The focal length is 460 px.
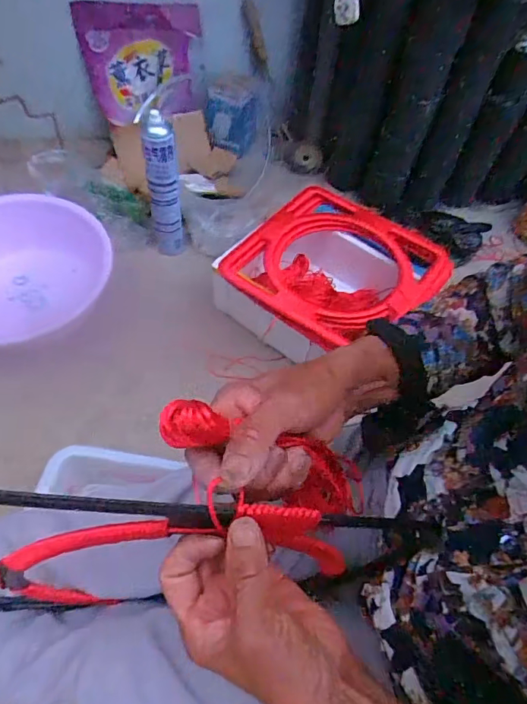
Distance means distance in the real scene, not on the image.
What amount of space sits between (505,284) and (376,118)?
0.98m

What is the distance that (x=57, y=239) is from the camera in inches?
39.94

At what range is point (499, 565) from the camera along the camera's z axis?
0.913 feet

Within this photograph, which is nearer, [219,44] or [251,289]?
[251,289]

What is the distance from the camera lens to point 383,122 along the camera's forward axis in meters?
1.18

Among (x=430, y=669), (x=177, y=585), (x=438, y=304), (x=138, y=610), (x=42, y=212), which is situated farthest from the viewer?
(x=42, y=212)

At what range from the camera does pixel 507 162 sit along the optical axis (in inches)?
45.84

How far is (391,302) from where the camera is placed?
0.83 m

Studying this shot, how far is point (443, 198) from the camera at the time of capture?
125.0cm

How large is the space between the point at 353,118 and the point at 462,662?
1235mm

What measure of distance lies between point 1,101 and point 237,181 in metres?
0.59

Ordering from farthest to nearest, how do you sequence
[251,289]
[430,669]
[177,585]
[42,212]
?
1. [42,212]
2. [251,289]
3. [430,669]
4. [177,585]

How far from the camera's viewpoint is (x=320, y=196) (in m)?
0.99

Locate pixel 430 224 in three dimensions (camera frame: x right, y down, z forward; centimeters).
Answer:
(42.4, -32.3, 116.1)

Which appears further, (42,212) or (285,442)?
(42,212)

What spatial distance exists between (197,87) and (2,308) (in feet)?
2.56

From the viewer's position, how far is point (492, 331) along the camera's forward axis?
385mm

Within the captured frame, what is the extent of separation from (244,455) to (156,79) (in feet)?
4.08

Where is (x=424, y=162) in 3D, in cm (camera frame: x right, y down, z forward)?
(42.7, -50.4, 121.5)

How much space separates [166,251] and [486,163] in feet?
2.78

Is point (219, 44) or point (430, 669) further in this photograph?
point (219, 44)

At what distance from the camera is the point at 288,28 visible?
1.11 metres

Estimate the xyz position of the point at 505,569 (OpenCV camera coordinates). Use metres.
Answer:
(0.147, 0.132, 0.277)
